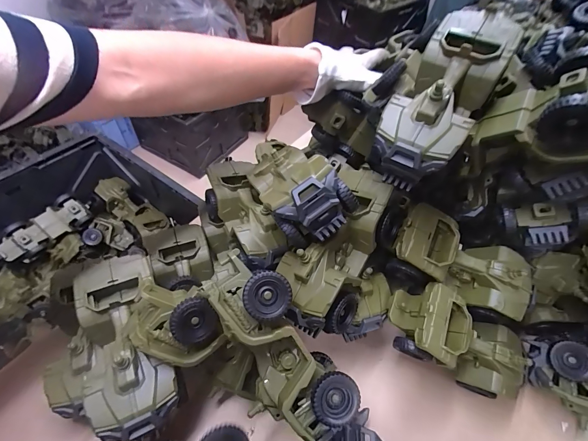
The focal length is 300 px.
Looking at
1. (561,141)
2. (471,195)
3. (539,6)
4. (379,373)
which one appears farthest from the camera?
(539,6)

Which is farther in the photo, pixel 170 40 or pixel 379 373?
pixel 379 373

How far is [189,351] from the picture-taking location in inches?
11.91

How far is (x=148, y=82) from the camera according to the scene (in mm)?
275

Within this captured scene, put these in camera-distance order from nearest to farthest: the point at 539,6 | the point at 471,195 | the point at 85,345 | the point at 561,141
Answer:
1. the point at 561,141
2. the point at 85,345
3. the point at 471,195
4. the point at 539,6

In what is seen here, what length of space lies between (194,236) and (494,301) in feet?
1.28

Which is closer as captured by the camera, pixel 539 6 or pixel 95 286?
pixel 95 286

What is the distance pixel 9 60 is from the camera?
196 mm

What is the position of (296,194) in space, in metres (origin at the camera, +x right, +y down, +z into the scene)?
(0.002, -0.024, 0.279)

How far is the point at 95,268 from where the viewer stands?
34.3 cm

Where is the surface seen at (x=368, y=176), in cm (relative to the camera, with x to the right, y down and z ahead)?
(8.6, -5.1, 34.5)

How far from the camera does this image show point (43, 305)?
2.194ft

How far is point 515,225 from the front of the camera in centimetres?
35.9

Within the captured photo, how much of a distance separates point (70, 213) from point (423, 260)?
78.7 centimetres

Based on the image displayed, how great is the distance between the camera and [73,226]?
72.5cm

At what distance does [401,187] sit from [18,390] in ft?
1.68

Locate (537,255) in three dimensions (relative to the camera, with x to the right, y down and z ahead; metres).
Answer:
(0.306, 0.044, 0.377)

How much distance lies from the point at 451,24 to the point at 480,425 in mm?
475

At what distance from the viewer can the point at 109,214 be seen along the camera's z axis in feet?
2.61

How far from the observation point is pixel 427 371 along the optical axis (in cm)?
41.5

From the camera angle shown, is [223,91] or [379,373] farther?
[379,373]

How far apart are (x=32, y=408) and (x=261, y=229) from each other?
34.8 centimetres

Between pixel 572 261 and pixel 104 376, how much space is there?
0.53m
